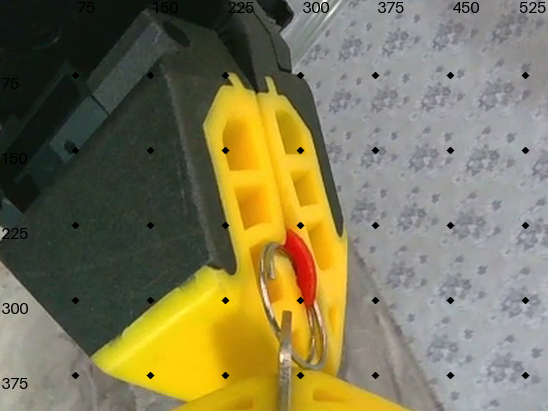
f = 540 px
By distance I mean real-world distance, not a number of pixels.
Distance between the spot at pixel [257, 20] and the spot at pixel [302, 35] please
Estimated: 84.1 centimetres.

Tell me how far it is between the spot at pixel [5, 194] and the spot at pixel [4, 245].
I'd say 1.4 centimetres.

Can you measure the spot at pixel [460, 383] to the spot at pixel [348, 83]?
Best guess: 47.9 centimetres.

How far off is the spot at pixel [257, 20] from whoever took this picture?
I'd estimate 12.4 centimetres.

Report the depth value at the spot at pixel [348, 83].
87.6 centimetres, roughly.

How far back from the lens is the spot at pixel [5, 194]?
Estimated at 11.9 centimetres.

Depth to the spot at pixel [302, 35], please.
Somewhere near 92.5 centimetres.

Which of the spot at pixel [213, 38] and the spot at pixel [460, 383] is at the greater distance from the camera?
The spot at pixel [460, 383] is the more distant one.

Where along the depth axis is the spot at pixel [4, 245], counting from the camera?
Around 11.1 centimetres.

